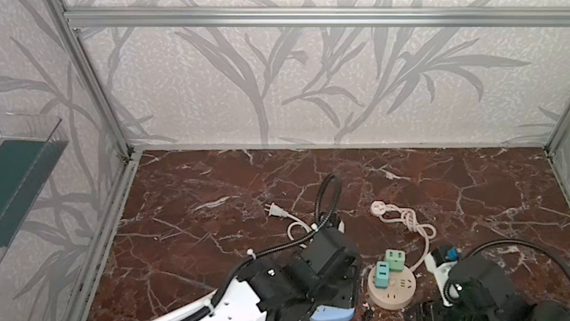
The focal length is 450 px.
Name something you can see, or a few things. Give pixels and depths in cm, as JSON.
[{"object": "pink power strip cable", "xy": [389, 214], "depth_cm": 109.6}]
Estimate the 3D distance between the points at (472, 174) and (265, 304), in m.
0.822
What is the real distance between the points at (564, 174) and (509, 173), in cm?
18.7
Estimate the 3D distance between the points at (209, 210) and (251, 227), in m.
0.125
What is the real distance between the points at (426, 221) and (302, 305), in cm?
60.0
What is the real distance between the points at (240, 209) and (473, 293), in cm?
66.0
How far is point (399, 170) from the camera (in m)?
1.195
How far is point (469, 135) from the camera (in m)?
1.270
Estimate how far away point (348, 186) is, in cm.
116.2
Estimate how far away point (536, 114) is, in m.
1.207
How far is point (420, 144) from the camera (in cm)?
127.5
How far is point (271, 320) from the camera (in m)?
0.547
